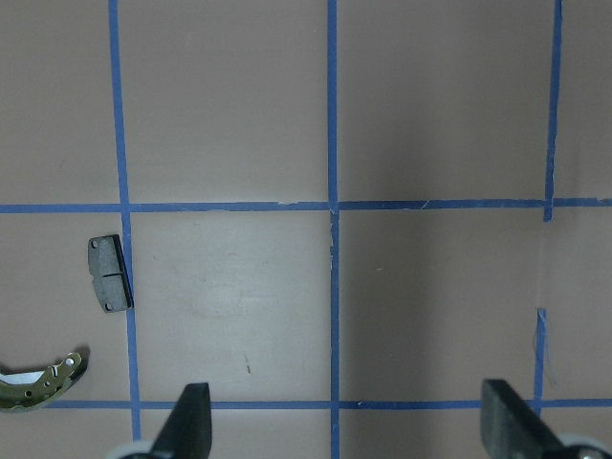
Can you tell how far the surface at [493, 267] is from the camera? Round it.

Around 51 cm.

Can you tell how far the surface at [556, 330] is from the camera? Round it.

Around 52 cm.

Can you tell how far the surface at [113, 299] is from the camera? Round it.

Around 51 cm.

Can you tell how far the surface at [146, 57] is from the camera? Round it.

Around 49 cm.

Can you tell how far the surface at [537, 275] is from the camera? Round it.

Around 51 cm.

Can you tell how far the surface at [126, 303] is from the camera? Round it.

Around 51 cm.

